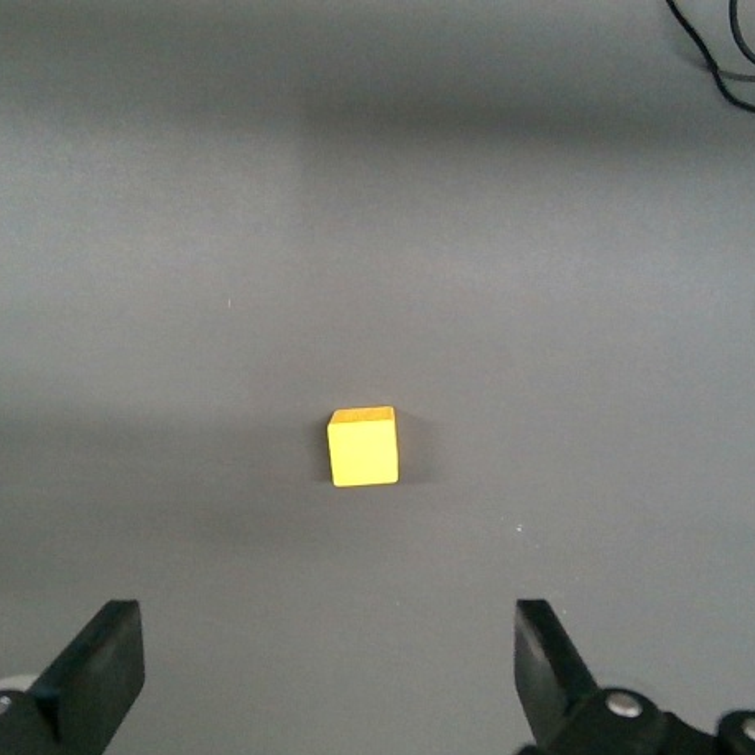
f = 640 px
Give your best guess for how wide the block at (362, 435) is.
52 millimetres

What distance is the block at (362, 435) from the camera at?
488 millimetres

